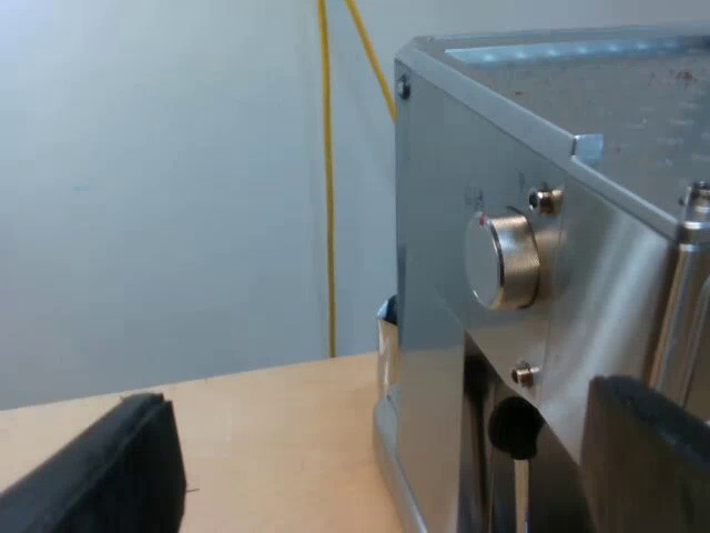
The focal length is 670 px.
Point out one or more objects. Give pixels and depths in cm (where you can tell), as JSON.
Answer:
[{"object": "yellow cord", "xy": [327, 178]}, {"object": "round metal knob", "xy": [503, 262], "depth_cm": 24.3}, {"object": "espresso machine", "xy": [577, 289], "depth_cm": 22.0}, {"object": "pale wall", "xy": [166, 167], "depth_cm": 102.1}, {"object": "light wooden table", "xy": [266, 422], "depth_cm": 59.7}]

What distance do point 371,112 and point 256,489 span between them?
0.681 metres

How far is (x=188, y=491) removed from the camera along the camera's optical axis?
528mm

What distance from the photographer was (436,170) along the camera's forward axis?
1.119ft

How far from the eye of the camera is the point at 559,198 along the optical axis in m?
0.223

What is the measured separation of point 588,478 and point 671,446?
3.2cm

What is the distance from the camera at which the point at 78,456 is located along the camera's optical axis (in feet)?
0.300

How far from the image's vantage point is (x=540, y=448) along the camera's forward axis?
0.328m

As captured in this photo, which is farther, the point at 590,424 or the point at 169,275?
the point at 169,275

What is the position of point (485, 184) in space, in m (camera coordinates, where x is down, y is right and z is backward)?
(-0.041, 0.051, -0.282)

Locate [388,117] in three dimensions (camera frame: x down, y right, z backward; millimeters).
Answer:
(-262, 39, -1061)

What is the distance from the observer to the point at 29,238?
3.370 ft

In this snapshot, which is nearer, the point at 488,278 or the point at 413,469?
the point at 488,278

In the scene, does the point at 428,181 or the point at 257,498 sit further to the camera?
the point at 257,498

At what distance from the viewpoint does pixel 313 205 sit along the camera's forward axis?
3.617 feet

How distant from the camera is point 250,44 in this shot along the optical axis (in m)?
0.968

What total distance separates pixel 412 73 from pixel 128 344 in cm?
91.6

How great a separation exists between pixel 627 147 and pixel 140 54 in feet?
2.840
